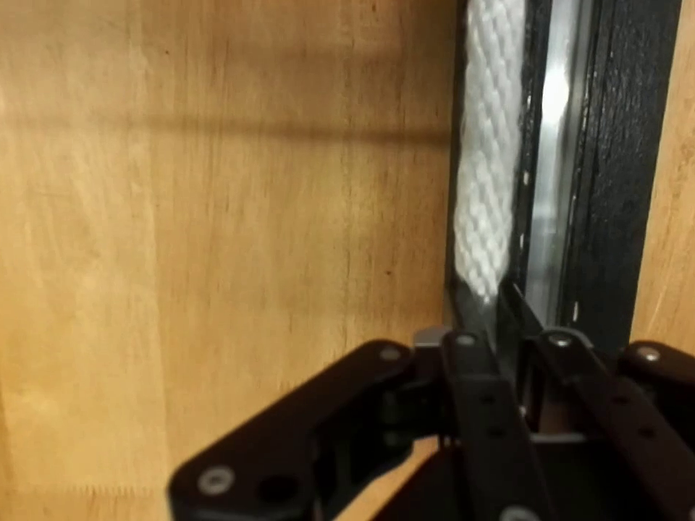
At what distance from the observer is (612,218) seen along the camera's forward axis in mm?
174

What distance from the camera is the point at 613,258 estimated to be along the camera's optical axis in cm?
17.8

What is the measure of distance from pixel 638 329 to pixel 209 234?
20.8 cm

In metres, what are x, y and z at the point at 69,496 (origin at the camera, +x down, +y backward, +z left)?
(0.122, -0.287, 0.144)

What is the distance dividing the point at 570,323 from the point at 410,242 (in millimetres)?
83

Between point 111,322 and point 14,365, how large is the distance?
53 millimetres

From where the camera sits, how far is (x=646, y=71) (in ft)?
0.532

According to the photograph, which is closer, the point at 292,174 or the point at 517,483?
the point at 517,483

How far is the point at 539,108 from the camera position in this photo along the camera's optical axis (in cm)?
16.1

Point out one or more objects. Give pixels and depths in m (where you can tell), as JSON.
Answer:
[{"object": "rope", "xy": [491, 123]}, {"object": "board", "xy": [624, 144], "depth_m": 0.168}]

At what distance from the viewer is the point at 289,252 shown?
9.64 inches

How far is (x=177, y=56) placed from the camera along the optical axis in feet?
0.733

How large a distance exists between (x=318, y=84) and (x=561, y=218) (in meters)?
0.115

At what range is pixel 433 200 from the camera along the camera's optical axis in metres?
0.235

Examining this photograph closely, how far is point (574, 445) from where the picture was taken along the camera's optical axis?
92 mm

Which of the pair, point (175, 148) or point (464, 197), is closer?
point (464, 197)

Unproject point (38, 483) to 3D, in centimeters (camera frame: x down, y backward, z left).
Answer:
(11.5, -28.5, 15.8)

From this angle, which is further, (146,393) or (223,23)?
(146,393)
